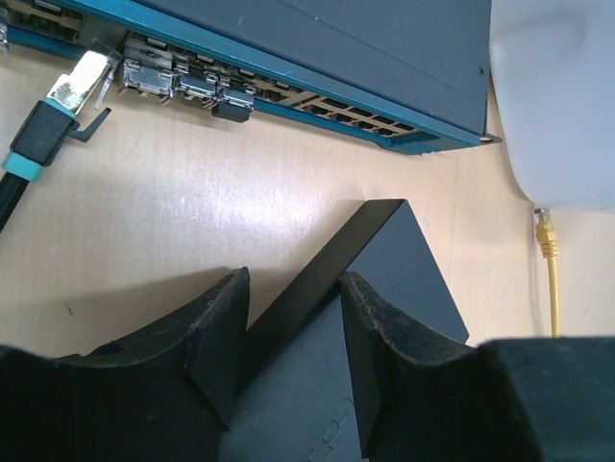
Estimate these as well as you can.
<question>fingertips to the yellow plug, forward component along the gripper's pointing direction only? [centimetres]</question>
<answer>11 cm.</answer>
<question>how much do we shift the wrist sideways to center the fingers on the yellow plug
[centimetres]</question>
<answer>That's 20 cm to the right.</answer>
